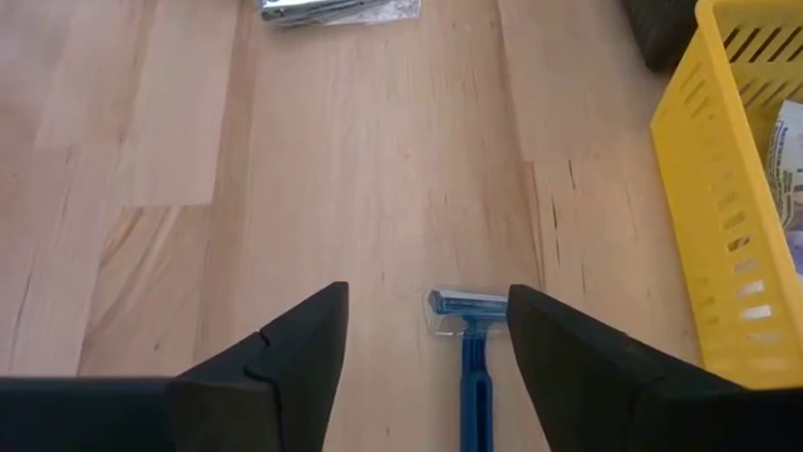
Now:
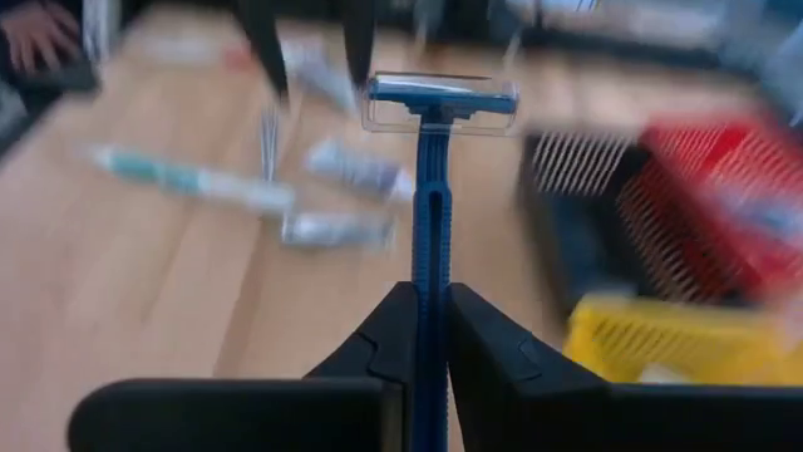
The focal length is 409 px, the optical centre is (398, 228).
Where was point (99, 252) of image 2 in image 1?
[52, 73]
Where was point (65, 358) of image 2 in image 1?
[47, 191]
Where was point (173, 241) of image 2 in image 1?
[135, 46]
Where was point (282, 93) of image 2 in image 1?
moved
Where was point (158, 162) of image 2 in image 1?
out of view
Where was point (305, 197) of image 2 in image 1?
out of view
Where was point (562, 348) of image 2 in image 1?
[655, 101]
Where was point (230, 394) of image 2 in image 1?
on the gripper
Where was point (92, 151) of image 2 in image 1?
out of view
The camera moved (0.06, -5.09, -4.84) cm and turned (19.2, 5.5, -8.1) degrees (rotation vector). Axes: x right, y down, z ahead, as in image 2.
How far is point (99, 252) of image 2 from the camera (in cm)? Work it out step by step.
Same point in image 1: (52, 73)
Lens distortion: small
With the camera's turn undone = (52, 73) rotated by (-19.2, -5.5, 8.1) degrees = (31, 161)
Disparity in y = 161 − 252 = -91 px
Pixels from centre = 161 − 228 = -67 px
Depth = (focal length × move down − pixels from centre × move ahead) ÷ disparity = (409 × (-5.09) − (-67) × (-4.84)) ÷ (-91) = (-2081.81 − 324.28) ÷ (-91) = -2406.09 ÷ (-91) = 26.4 cm
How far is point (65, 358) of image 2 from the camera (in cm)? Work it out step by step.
Same point in image 1: (47, 191)
Lens distortion: small
With the camera's turn undone = (47, 191) rotated by (-19.2, -5.5, 8.1) degrees = (-30, 275)
Disparity in x = -30 − 65 = -95 px
Pixels from centre = -30 − 398 = -428 px
Depth = (focal length × move right − pixels from centre × move ahead) ÷ disparity = (409 × 0.06 − (-428) × (-4.84)) ÷ (-95) = (24.54 − 2071.52) ÷ (-95) = -2046.98 ÷ (-95) = 21.5 cm
